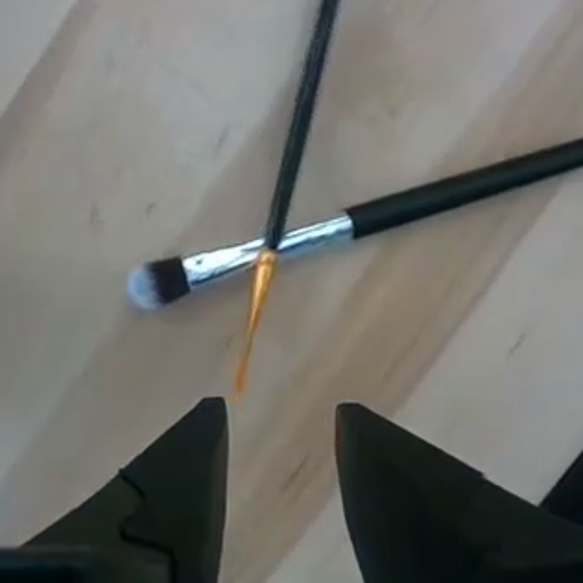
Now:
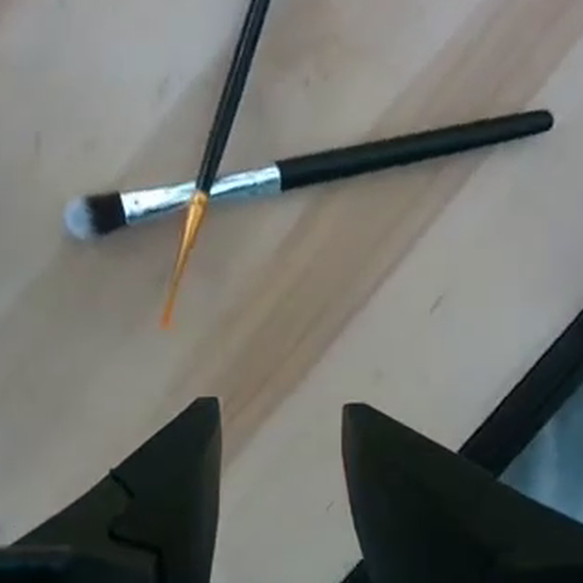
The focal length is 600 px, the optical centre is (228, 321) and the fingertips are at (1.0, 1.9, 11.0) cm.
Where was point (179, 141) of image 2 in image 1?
[243, 195]
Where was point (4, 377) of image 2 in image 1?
[70, 456]
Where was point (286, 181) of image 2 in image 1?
[358, 229]
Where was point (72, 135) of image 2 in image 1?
[127, 204]
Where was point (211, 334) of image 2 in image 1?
[283, 396]
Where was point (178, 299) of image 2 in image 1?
[250, 363]
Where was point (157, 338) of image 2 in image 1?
[228, 404]
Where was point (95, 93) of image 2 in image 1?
[151, 156]
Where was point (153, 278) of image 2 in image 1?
[220, 341]
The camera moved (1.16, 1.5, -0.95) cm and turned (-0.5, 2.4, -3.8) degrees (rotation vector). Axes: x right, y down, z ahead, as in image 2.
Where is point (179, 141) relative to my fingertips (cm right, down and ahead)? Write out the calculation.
Match in image 1: (243, 195)
Lens distortion: small
With the camera's turn undone = (243, 195) rotated by (0.5, -2.4, 3.8) degrees = (226, 190)
Parallax in y = 190 − 141 = 49 px
Pixels from centre = 190 − 321 = -131 px
Depth = (focal length × move down − pixels from centre × move ahead) ÷ parallax = (600 × 1.5 − (-131) × (-0.95)) ÷ 49 = (900 − 124.45) ÷ 49 = 775.55 ÷ 49 = 15.8 cm
Right of the camera = (x − centre x) × depth ÷ focal length = (179 − 228) × 15.8 ÷ 600 = -1.3 cm
Down from the camera = (y − centre y) × depth ÷ focal length = (141 − 321) × 15.8 ÷ 600 = -4.7 cm
From the fingertips = (right, down, depth) − fingertips = (-1.3, -4.7, 15.8) − (1.0, 1.9, 11.0) = (-2.3, -6.6, 4.8) cm
Would closing now pinch that exact spot? no
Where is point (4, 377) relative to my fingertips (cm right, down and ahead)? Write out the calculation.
Match in image 1: (70, 456)
Lens distortion: small
With the camera's turn undone = (70, 456) rotated by (0.5, -2.4, 3.8) degrees = (35, 440)
Parallax in y = 440 − 377 = 63 px
Pixels from centre = 440 − 321 = 119 px
Depth = (focal length × move down − pixels from centre × move ahead) ÷ parallax = (600 × 1.5 − 119 × (-0.95)) ÷ 63 = (900 − (-113.05)) ÷ 63 = 1013.05 ÷ 63 = 16.1 cm
Right of the camera = (x − centre x) × depth ÷ focal length = (4 − 228) × 16.1 ÷ 600 = -6.0 cm
Down from the camera = (y − centre y) × depth ÷ focal length = (377 − 321) × 16.1 ÷ 600 = 1.5 cm
From the fingertips = (right, down, depth) − fingertips = (-6.0, 1.5, 16.1) − (1.0, 1.9, 11.0) = (-7.0, -0.4, 5.1) cm
Would closing now pinch that exact spot? no
